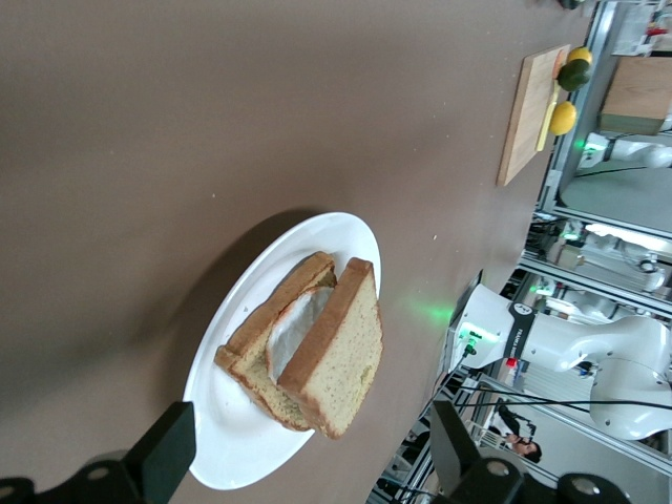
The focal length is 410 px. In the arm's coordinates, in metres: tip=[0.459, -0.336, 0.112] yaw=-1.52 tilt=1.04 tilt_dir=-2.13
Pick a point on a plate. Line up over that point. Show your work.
Plate: at (244, 445)
Going straight down, the gripper lands at: (141, 300)
Offset right in the image ≈ 0.024 m
Offset up in the image ≈ -0.157 m
Image right, in the arm's axes = (cos(yaw), sin(yaw)) = (cos(-1.52), sin(-1.52)) = (0.051, -0.999)
Image up, in the arm's axes = (-sin(yaw), cos(yaw)) = (0.999, 0.051)
Move = offset right * image right + offset up * image up = 0.024 * (0.051, -0.999) + (-0.157) * (0.999, 0.051) = (-0.156, -0.032) m
New position = tip + move = (0.459, -0.336) + (-0.156, -0.032) = (0.303, -0.368) m
Distance to move = sqrt((-0.156)^2 + (-0.032)^2) = 0.159 m
Lined up already (within 0.02 m)? 0.159 >= 0.02, so no
